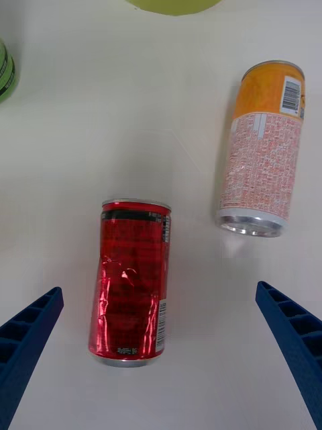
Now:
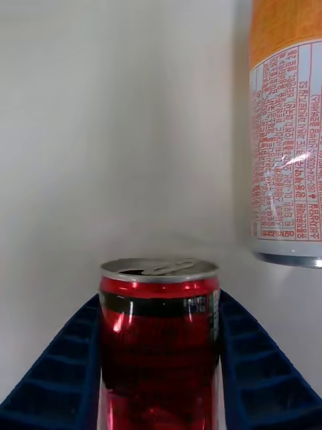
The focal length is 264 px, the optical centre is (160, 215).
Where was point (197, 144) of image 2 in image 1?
[195, 158]
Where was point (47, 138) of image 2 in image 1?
[106, 134]
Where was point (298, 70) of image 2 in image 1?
[253, 125]
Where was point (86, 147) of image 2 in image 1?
[128, 144]
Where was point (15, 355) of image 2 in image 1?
[52, 262]
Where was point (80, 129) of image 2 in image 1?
[127, 133]
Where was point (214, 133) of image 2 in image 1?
[206, 153]
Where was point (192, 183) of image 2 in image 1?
[188, 179]
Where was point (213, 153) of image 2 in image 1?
[204, 165]
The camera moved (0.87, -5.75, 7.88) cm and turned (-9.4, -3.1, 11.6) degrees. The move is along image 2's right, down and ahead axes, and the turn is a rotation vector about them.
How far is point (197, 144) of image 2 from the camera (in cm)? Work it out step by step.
Match in image 1: (195, 158)
Lens distortion: small
With the camera's turn undone = (195, 158) rotated by (9.4, 3.1, -11.6) degrees = (194, 102)
Disparity in y = 102 - 144 = -42 px
Pixels from centre = 102 - 215 = -113 px
Depth = (focal length × move down - pixels from centre × move ahead) / disparity = (264 × (-5.75) - (-113) × 7.88) / (-42) = (-1518 - (-890.44)) / (-42) = -627.56 / (-42) = 14.9 cm
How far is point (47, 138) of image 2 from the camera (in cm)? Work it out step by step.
Match in image 1: (106, 134)
Lens distortion: small
With the camera's turn undone = (106, 134) rotated by (9.4, 3.1, -11.6) degrees = (97, 97)
Disparity in x = 97 - 47 = 50 px
Pixels from centre = 97 - 160 = -63 px
Depth = (focal length × move right - pixels from centre × move ahead) / disparity = (264 × 0.87 - (-63) × 7.88) / 50 = (229.68 - (-496.44)) / 50 = 726.12 / 50 = 14.5 cm
